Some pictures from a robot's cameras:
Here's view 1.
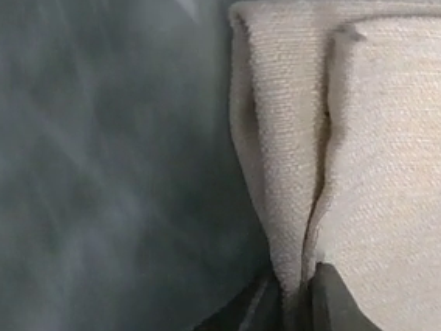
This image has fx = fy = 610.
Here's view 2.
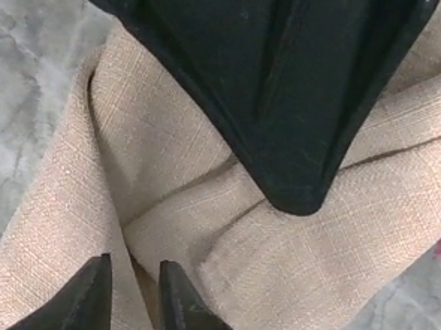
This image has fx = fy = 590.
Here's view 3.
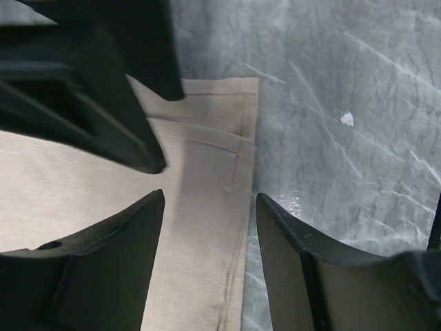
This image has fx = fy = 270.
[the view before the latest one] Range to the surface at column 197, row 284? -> 17.9 cm
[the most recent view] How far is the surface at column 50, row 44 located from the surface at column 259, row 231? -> 11.7 cm
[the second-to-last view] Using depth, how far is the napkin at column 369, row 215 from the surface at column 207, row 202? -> 4.8 cm
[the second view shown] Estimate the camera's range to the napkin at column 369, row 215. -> 17.7 cm
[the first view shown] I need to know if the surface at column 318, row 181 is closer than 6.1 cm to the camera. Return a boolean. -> false
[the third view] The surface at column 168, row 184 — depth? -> 19.3 cm
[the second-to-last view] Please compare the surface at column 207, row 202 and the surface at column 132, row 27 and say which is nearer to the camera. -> the surface at column 132, row 27
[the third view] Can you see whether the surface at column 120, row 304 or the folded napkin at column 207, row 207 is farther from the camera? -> the folded napkin at column 207, row 207
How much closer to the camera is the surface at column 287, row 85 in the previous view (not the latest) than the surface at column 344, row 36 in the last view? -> 3.7 cm
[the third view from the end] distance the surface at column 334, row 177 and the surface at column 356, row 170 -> 0.7 cm
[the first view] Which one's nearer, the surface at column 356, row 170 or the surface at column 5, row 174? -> the surface at column 5, row 174
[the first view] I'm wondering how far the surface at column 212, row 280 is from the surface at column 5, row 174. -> 5.2 cm
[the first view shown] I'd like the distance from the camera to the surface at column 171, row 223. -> 13.6 cm
